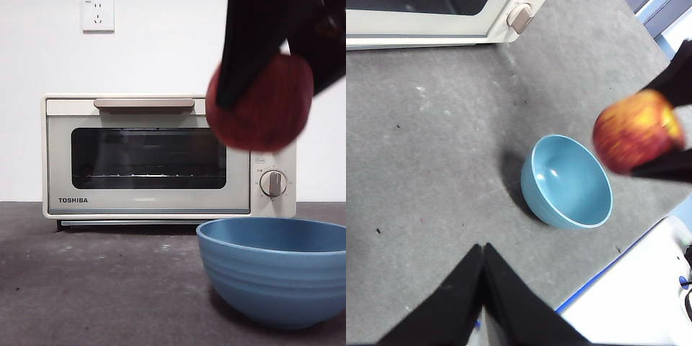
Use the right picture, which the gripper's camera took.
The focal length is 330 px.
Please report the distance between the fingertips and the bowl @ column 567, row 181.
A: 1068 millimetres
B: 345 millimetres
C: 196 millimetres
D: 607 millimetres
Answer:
B
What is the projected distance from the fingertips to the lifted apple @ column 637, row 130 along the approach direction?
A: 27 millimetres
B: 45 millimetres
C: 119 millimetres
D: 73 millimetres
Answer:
C
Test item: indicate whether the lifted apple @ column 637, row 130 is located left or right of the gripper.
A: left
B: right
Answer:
B
